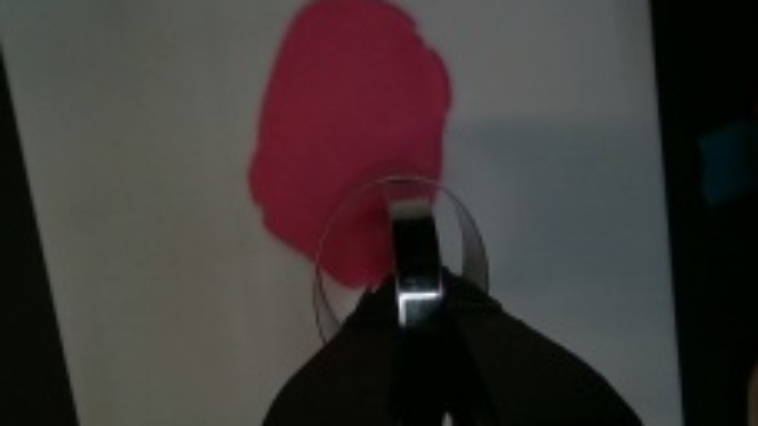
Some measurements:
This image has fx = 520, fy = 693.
Operator: Suppose the white cutting board seen at 164,314 gets bumped rightward in the photo. Does that move it toward the centre?
Robot: yes
Operator: Which image direction, right or left, takes a centred tool away from the white cutting board seen at 164,314?
Robot: right
